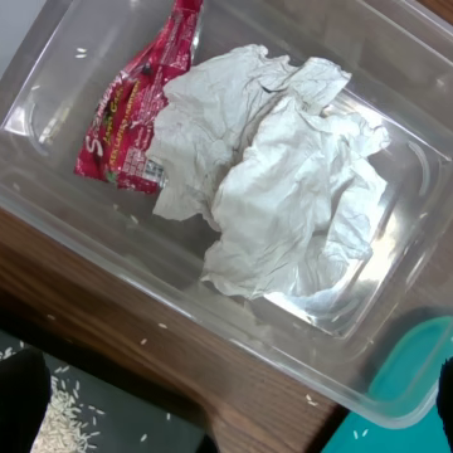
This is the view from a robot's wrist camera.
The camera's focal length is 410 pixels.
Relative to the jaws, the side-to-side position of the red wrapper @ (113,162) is 8 centimetres to the left.
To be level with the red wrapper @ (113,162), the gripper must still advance 18 centimetres.
